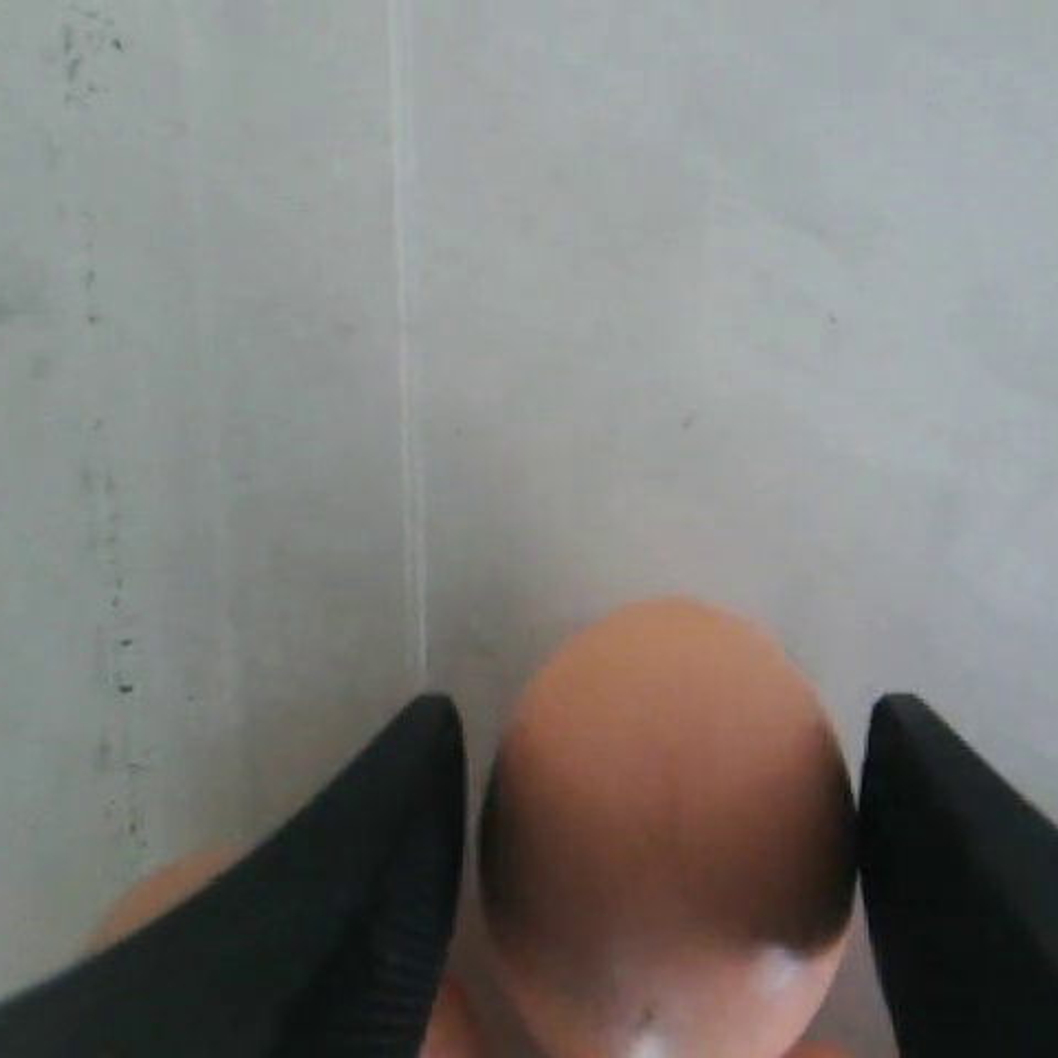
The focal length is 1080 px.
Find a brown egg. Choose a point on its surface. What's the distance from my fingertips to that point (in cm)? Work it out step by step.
Where the fingertips would meet: at (670, 774), depth ≈ 12.0 cm
Brown egg: at (666, 836), depth ≈ 10.5 cm
Ahead = object depth - fingertip depth = 10.5 - 12.0 = -1.5 cm
Right of the fingertips ≈ 0.0 cm
Down from the fingertips ≈ 0.2 cm
Straight-line distance = sqrt(ahead^2 + right^2 + down^2) = sqrt((-1.5)^2 + 0.0^2 + 0.2^2) = 1.5 cm
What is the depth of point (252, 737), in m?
0.149
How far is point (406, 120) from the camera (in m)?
0.136
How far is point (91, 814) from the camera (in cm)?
14.9
